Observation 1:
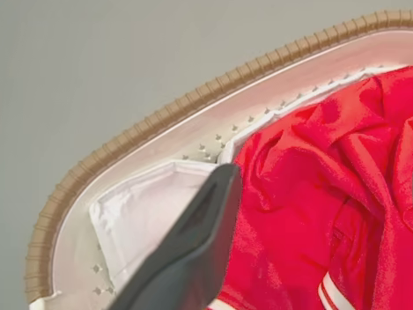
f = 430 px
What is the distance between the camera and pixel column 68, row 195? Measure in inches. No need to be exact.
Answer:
10 inches.
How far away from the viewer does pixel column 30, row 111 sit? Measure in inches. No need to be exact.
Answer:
18 inches.
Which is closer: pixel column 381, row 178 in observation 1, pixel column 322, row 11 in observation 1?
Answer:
Pixel column 381, row 178 in observation 1.
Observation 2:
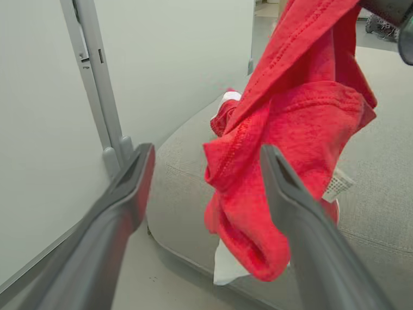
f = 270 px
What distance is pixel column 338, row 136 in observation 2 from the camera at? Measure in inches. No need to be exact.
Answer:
8 inches.
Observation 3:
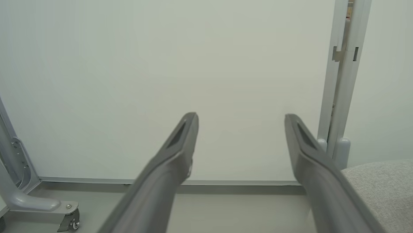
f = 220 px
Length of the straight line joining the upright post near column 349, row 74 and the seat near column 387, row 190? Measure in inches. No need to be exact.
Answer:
14 inches.
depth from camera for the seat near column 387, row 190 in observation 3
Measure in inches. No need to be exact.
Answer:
11 inches.
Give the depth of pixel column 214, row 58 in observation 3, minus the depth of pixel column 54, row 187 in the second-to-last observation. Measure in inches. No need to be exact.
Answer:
-4 inches.
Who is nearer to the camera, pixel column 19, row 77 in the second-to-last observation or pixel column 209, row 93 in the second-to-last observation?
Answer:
Pixel column 19, row 77 in the second-to-last observation.
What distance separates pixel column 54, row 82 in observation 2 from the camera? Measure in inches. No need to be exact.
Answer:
23 inches.
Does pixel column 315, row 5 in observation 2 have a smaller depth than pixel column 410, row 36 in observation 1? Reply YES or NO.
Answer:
YES.
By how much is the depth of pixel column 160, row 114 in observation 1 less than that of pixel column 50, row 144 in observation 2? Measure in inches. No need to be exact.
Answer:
14 inches.
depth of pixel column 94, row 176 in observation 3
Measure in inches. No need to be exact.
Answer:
31 inches.
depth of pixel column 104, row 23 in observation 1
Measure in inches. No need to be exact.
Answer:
19 inches.
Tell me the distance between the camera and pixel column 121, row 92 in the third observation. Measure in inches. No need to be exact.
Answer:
25 inches.
